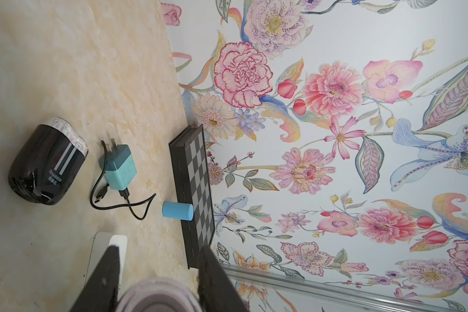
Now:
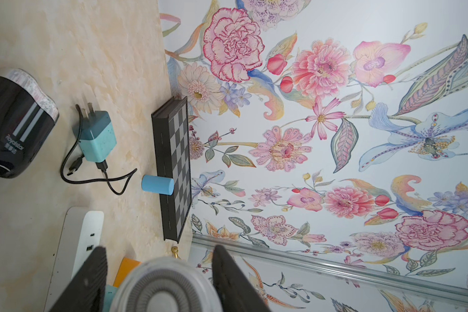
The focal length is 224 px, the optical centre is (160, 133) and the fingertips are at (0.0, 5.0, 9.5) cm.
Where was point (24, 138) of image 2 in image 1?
[62, 172]
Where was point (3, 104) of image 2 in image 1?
[46, 146]
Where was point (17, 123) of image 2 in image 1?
[57, 160]
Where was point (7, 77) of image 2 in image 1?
[49, 125]
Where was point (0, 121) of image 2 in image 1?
[44, 159]
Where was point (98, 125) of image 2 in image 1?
[120, 157]
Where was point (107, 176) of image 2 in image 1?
[128, 202]
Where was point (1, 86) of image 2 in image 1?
[45, 133]
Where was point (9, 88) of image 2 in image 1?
[51, 133]
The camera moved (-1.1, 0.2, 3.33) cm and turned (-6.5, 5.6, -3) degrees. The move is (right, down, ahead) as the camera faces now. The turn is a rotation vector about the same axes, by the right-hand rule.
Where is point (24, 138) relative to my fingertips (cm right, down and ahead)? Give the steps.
In image 1: (62, 172)
Lens distortion: small
With the camera's turn undone = (62, 172) rotated by (6.5, -5.6, 3) degrees = (35, 142)
Parallax in x = 35 - 24 = 11 px
Pixels from centre = 35 - 160 = -125 px
Depth = (focal length * move right - pixels from centre * move ahead) / parallax = (224 * (-1.1) - (-125) * 3.33) / 11 = (-246.4 - (-416.25)) / 11 = 169.85 / 11 = 15.4 cm
Right of the camera = (x - centre x) * depth / focal length = (24 - 160) * 15.4 / 224 = -9.3 cm
Down from the camera = (y - centre y) * depth / focal length = (138 - 133) * 15.4 / 224 = 0.3 cm
Offset = (right, down, depth) - fingertips = (-9.3, 0.3, 15.4) - (0.0, 5.0, 9.5) = (-9.3, -4.7, 5.9) cm
Is that point where the fingertips would close? no
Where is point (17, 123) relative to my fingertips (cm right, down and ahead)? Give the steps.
In image 1: (57, 160)
Lens distortion: small
With the camera's turn undone = (57, 160) rotated by (6.5, -5.6, 3) degrees = (29, 129)
Parallax in x = 29 - 17 = 12 px
Pixels from centre = 29 - 160 = -131 px
Depth = (focal length * move right - pixels from centre * move ahead) / parallax = (224 * (-1.1) - (-131) * 3.33) / 12 = (-246.4 - (-436.23)) / 12 = 189.83 / 12 = 15.8 cm
Right of the camera = (x - centre x) * depth / focal length = (17 - 160) * 15.8 / 224 = -10.1 cm
Down from the camera = (y - centre y) * depth / focal length = (123 - 133) * 15.8 / 224 = -0.7 cm
Offset = (right, down, depth) - fingertips = (-10.1, -0.7, 15.8) - (0.0, 5.0, 9.5) = (-10.1, -5.7, 6.3) cm
Is that point where the fingertips would close? no
